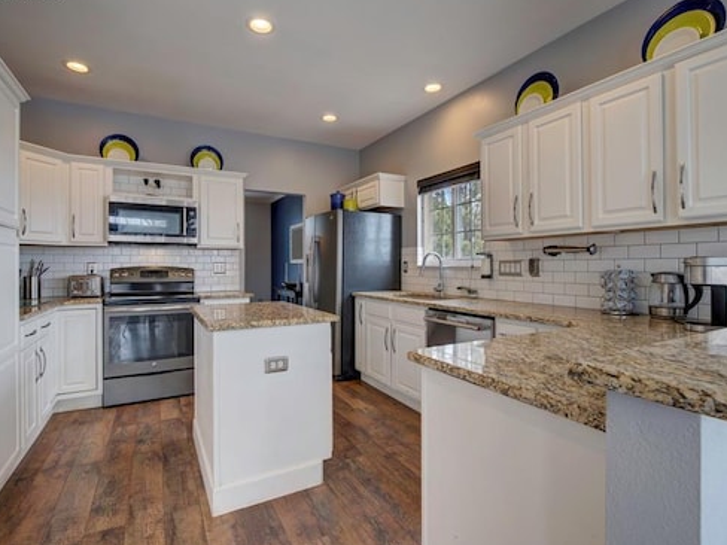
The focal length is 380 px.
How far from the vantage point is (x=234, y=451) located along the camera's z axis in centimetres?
187

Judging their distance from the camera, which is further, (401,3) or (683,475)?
(401,3)

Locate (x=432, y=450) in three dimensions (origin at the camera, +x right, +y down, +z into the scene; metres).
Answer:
(0.19, 0.49, 1.07)

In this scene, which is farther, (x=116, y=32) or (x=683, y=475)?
(x=116, y=32)

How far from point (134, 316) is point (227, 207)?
1.37 meters

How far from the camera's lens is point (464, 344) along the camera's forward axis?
1217mm

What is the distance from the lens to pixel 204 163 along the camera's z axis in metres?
3.98

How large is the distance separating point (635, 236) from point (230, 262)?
3638 millimetres

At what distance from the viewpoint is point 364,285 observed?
3.97 metres

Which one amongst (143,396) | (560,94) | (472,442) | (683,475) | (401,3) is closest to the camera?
(683,475)

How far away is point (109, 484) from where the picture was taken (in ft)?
6.68

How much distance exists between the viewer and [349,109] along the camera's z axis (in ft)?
12.2

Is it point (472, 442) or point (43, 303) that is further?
point (43, 303)

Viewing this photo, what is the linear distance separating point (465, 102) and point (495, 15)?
1053 millimetres

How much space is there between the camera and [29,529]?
1688 mm

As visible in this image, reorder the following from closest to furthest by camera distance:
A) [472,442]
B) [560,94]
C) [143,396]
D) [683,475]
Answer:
1. [683,475]
2. [472,442]
3. [560,94]
4. [143,396]

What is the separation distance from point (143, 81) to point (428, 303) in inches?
117

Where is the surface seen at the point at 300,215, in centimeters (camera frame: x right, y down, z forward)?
(-102, -92, 596)

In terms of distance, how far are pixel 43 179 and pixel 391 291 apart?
129 inches

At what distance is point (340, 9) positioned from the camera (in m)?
2.26

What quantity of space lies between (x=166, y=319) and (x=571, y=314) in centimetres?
314

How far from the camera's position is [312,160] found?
15.4ft

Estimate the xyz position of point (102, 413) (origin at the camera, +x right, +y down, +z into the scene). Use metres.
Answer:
(-2.08, 1.11, 3.00)
